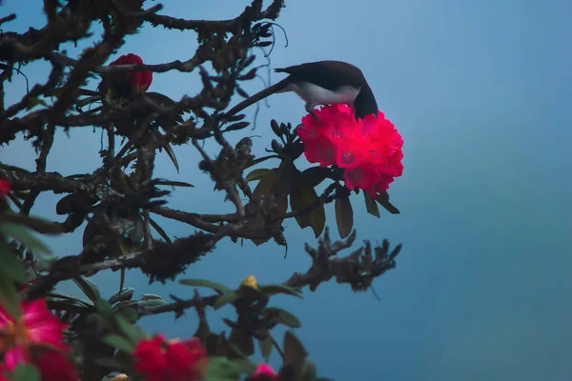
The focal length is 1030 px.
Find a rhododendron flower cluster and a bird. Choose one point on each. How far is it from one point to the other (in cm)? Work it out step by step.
Rhododendron flower cluster: pixel (354, 147), depth ≈ 113.2 cm
Bird: pixel (320, 88), depth ≈ 120.6 cm
Offset in the image plane ≈ 8.0 cm
Depth offset = 120.6 - 113.2 = 7.4 cm
Distance = sqrt(offset in the image plane^2 + depth offset^2) = sqrt(8.0^2 + 7.4^2) = 10.9 cm
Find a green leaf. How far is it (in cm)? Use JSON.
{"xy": [307, 202], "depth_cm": 116.7}
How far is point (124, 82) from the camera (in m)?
1.192
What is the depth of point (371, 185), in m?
1.129
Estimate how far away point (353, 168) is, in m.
1.125
